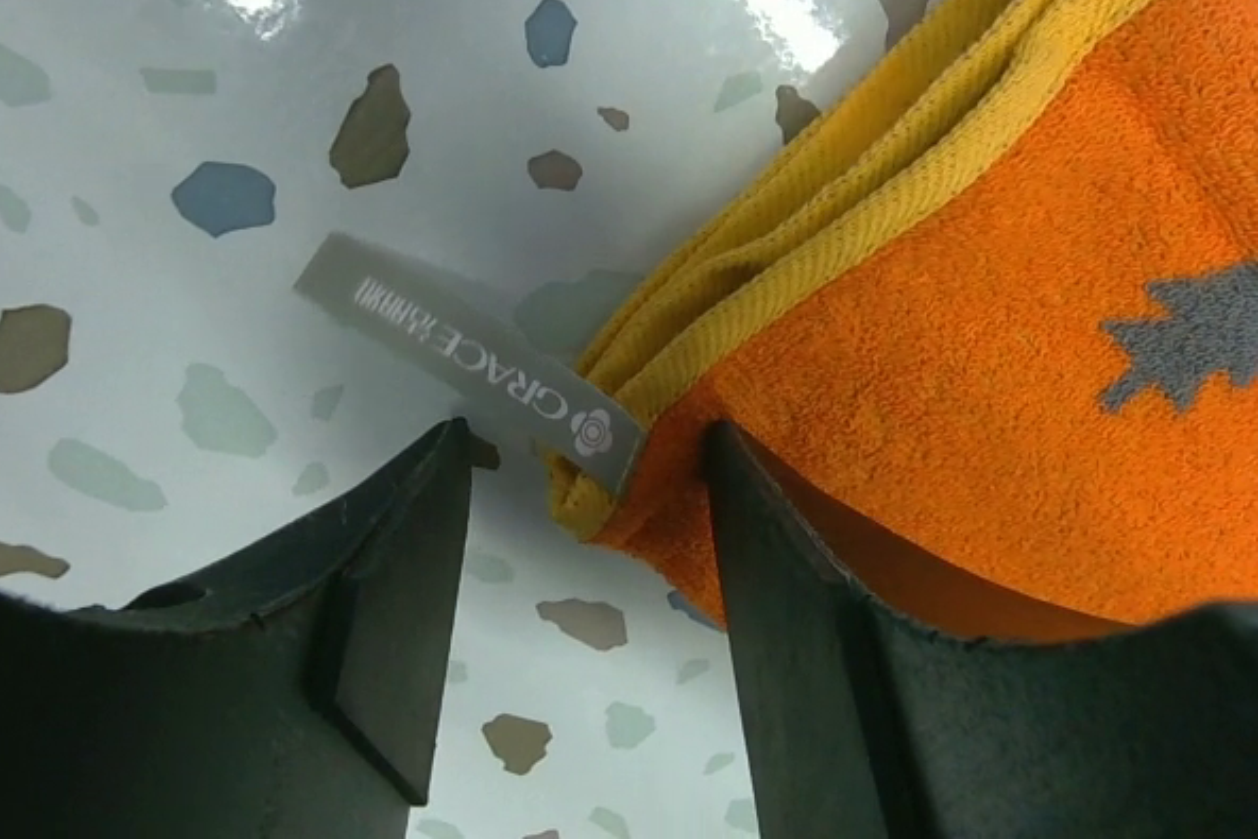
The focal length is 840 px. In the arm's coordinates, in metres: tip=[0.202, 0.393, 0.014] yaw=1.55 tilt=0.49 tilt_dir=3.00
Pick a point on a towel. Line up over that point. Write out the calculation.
Towel: at (976, 302)
Where the gripper would land: (587, 442)
Error right in the picture ~ 0.062 m
Error up in the picture ~ 0.027 m
Picture right, in the arm's axes = (cos(yaw), sin(yaw)) = (cos(1.55), sin(1.55)) = (0.021, 1.000)
Picture up, in the arm's axes = (-sin(yaw), cos(yaw)) = (-1.000, 0.021)
Move = error right * picture right + error up * picture up = 0.062 * (0.021, 1.000) + 0.027 * (-1.000, 0.021) = (-0.026, 0.063) m
Goal = tip + move = (0.202, 0.393) + (-0.026, 0.063) = (0.176, 0.456) m
Distance to move = sqrt((-0.026)**2 + 0.063**2) = 0.068 m
Lined up before moving (within 0.02 m)? 0.068 >= 0.02, so no
